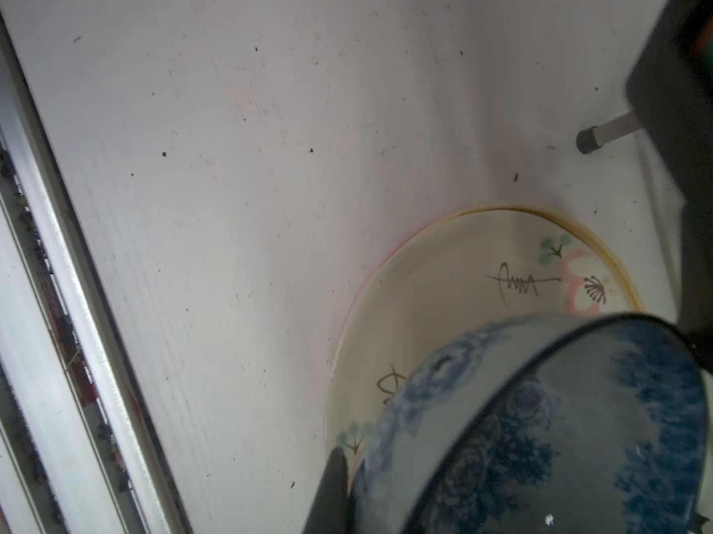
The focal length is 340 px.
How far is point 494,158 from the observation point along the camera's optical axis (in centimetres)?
22.4

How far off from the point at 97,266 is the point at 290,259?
0.092 metres

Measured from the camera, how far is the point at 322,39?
0.638 ft

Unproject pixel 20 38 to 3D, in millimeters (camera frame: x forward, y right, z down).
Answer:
(159, -154, -98)

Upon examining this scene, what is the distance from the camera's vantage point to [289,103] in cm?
19.0

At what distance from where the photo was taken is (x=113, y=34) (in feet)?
0.552

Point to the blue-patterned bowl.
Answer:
(534, 444)

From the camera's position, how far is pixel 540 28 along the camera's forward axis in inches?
9.24

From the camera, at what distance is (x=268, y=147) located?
187 mm

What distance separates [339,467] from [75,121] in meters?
0.189

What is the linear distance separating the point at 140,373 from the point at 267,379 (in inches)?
2.43

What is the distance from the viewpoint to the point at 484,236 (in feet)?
0.603

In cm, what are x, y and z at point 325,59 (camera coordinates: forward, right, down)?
(19.5, -1.8, -11.1)

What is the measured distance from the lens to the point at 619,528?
11.0 cm

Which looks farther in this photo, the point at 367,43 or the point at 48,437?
the point at 367,43

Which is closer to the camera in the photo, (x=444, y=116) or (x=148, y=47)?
(x=148, y=47)

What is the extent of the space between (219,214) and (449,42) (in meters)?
0.175
